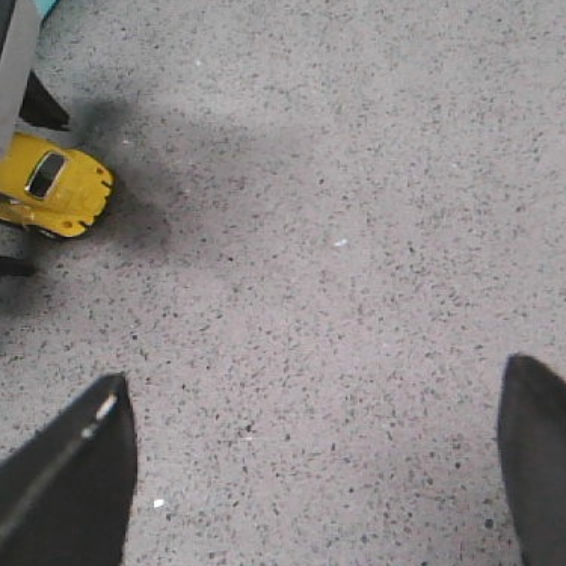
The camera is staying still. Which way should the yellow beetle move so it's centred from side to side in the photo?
Right
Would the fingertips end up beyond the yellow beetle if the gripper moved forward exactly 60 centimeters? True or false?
True
